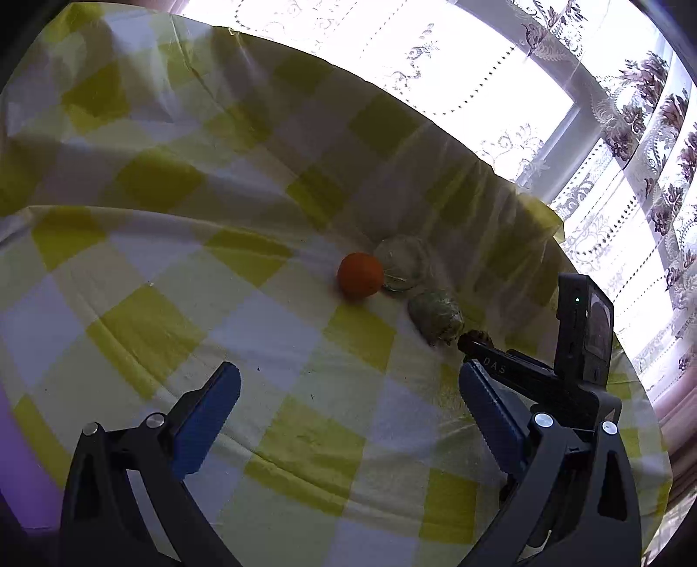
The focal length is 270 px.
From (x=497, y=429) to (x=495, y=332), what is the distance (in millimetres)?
291

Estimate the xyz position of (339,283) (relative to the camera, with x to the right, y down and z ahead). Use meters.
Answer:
(-0.010, -0.006, 0.233)

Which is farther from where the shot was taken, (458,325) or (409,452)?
(458,325)

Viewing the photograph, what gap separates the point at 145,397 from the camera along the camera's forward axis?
0.312ft

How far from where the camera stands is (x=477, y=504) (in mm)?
141

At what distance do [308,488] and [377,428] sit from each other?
0.063 metres

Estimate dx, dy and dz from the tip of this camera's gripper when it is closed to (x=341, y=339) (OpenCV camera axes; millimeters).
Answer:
(-7, 2, 67)

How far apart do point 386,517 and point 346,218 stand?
10.70 inches

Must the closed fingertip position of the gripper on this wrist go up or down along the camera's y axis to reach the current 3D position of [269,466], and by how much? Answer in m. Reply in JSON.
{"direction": "down", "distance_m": 0.053}

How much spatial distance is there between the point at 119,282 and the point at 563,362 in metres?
0.298

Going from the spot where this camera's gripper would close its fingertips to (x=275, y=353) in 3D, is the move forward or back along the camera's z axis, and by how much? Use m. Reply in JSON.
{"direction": "forward", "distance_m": 0.029}

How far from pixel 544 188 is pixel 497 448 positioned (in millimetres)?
449

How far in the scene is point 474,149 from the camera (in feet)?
1.160

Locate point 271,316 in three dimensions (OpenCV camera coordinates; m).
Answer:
(-0.054, 0.018, 0.177)

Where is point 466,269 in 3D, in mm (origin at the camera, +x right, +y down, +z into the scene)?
(143, -25, 309)

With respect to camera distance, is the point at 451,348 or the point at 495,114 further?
the point at 495,114

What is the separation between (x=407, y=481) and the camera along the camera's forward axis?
5.41 inches

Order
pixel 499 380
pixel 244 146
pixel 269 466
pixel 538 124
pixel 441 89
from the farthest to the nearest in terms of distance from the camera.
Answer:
pixel 538 124 > pixel 441 89 > pixel 244 146 > pixel 499 380 > pixel 269 466

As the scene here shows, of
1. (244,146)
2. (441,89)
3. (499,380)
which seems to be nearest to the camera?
(499,380)

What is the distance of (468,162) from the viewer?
251 millimetres

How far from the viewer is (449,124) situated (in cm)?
28.1

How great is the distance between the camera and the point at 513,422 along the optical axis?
6.4 cm

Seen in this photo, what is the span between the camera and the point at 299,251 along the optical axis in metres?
0.239

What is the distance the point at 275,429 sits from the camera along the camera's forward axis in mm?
125

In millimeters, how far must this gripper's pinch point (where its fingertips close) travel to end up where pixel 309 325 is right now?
67

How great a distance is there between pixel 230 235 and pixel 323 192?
0.117 meters

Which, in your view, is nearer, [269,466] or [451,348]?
[269,466]
